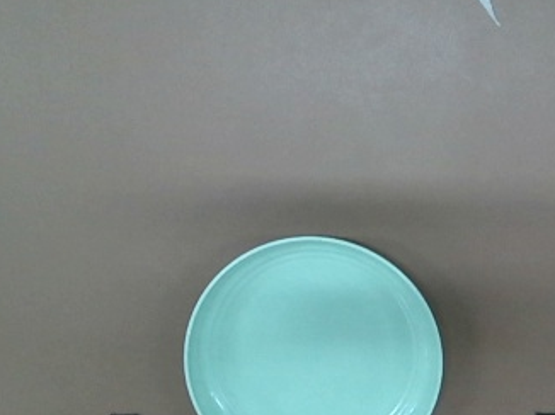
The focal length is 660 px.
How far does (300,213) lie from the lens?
1.707ft

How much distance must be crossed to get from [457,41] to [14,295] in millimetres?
405

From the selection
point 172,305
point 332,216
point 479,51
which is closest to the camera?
point 479,51

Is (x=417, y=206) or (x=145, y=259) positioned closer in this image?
(x=417, y=206)

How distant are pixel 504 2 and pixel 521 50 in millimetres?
38

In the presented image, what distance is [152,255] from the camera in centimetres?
54.6

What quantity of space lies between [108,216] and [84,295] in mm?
68

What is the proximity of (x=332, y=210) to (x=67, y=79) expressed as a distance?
0.229 metres

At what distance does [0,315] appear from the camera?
576 mm

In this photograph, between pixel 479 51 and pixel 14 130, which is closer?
pixel 479 51

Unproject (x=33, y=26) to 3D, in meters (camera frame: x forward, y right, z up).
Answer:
(0.535, -0.186, 0.140)

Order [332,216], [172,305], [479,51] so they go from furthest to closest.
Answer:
[172,305] > [332,216] > [479,51]

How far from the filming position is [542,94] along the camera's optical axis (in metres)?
0.473

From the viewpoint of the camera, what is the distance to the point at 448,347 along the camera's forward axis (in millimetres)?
515

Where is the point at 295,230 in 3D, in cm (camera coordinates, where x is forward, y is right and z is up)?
(52.3, 1.5, -1.8)

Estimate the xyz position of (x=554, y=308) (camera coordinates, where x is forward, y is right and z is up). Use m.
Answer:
(0.495, 0.217, -0.080)

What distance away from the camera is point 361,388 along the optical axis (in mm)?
525

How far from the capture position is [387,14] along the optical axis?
486mm

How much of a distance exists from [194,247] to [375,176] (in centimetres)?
15.4

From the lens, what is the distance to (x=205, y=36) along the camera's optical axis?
513 millimetres

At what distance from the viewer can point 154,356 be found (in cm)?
55.9

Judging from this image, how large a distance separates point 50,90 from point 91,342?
0.667 feet

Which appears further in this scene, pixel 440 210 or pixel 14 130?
pixel 14 130
